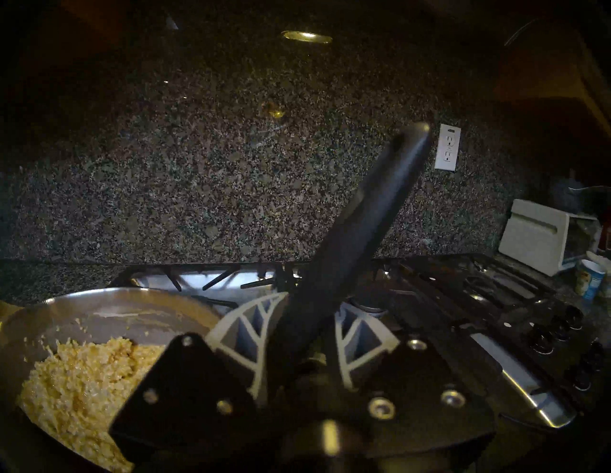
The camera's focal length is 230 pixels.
Along the camera's viewing axis, the spoon handle located at column 364, row 215 is 7.5 centimeters out.
Seen from the camera, the surface at column 173, row 116 lies at a depth of 41.8 centimeters.
Ranking the surface at column 307, row 171 and the surface at column 246, row 374 by depth, the farther comes out as the surface at column 307, row 171.
From where the picture was taken, the surface at column 83, row 127 is about 38.0 centimeters away.
Comparing how far the surface at column 116, row 112 and the surface at column 345, row 374 are from the camera, the nearer is the surface at column 345, row 374.
